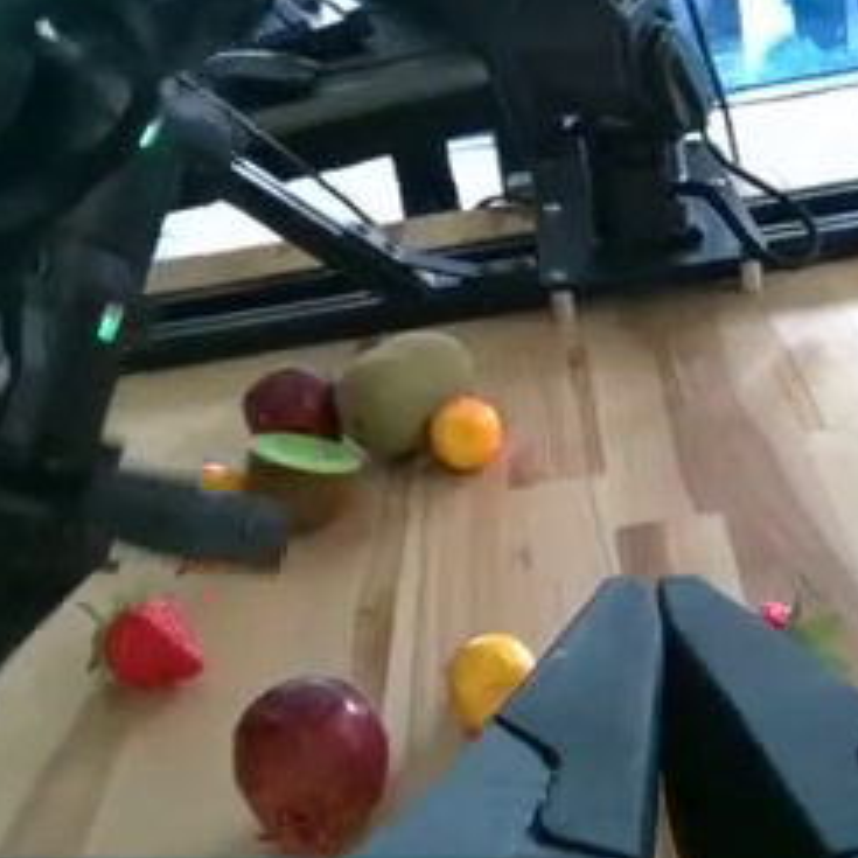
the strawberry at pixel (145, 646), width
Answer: 3.6 centimetres
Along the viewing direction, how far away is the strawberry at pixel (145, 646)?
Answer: 41.3 centimetres
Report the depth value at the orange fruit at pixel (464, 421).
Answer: 51.0 centimetres
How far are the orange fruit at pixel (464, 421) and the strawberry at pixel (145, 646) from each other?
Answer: 16.7 centimetres
